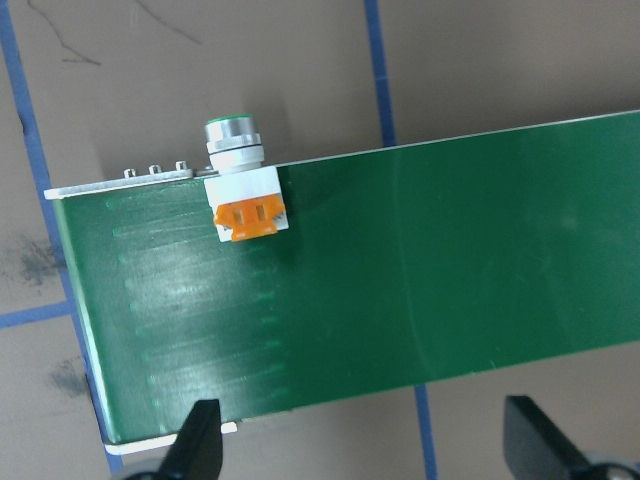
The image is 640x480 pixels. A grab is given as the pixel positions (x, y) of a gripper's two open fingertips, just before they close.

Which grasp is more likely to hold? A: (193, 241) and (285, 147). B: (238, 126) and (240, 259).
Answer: A

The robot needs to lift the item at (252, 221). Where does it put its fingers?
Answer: [[187, 189], [295, 165]]

